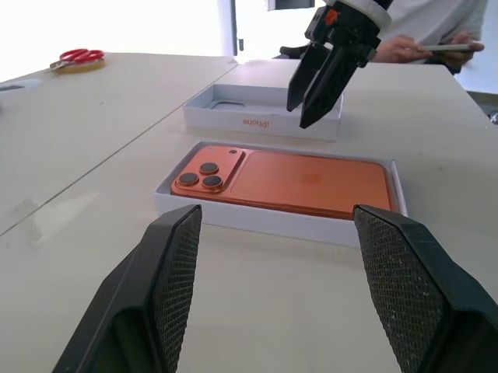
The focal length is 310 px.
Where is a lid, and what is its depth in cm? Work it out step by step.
Pixel: (261, 115)
Endpoints: (187, 101), (340, 116)
Size in pixels = √((340 - 187)² + (116 - 101)²) = 154 px
Real size ≈ 18.6 cm
Distance = focal length · real size / size in pixels = 310 · 18.6 / 154 = 37.4 cm
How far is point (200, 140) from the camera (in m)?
0.349
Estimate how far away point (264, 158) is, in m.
0.267
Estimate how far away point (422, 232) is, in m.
0.074
